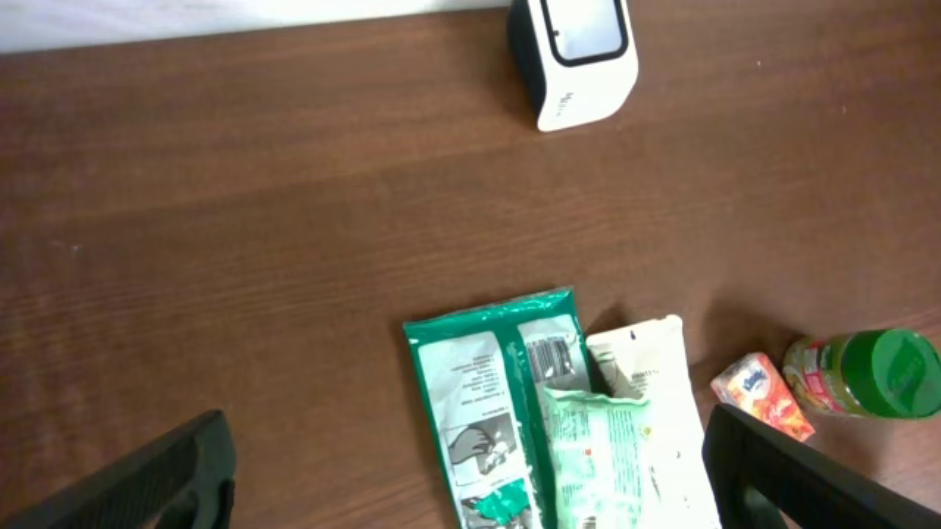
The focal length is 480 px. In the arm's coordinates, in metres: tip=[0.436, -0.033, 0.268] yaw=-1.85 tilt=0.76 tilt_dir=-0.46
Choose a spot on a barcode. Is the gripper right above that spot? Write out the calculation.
Barcode: pixel (550, 360)
Going straight down, the gripper lands at: (407, 413)
Offset right in the picture ≈ 0.108 m
Offset up in the picture ≈ 0.040 m
Picture right, in the arm's axes = (cos(yaw), sin(yaw)) = (cos(-1.85), sin(-1.85)) = (-0.276, -0.961)
Picture up, in the arm's axes = (-sin(yaw), cos(yaw)) = (0.961, -0.276)
Move = offset right × picture right + offset up × picture up = 0.108 × (-0.276, -0.961) + 0.040 × (0.961, -0.276) = (0.009, -0.115) m
Target = tip + move = (0.436, -0.033) + (0.009, -0.115) = (0.445, -0.148) m
Distance to move = √(0.009² + (-0.115)²) = 0.115 m
Lined up (within 0.02 m)? 0.115 ≥ 0.02, so no
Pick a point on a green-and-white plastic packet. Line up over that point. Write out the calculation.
Green-and-white plastic packet: pixel (638, 351)
Going straight down, the gripper lands at: (407, 413)
Offset right in the picture ≈ 0.178 m
Offset up in the picture ≈ 0.048 m
Picture right, in the arm's axes = (cos(yaw), sin(yaw)) = (cos(-1.85), sin(-1.85)) = (-0.276, -0.961)
Picture up, in the arm's axes = (-sin(yaw), cos(yaw)) = (0.961, -0.276)
Move = offset right × picture right + offset up × picture up = 0.178 × (-0.276, -0.961) + 0.048 × (0.961, -0.276) = (-0.003, -0.184) m
Target = tip + move = (0.436, -0.033) + (-0.003, -0.184) = (0.433, -0.217) m
Distance to move = √((-0.003)² + (-0.184)²) = 0.184 m
Lined up before the move (within 0.02 m)? 0.184 ≥ 0.02, so no
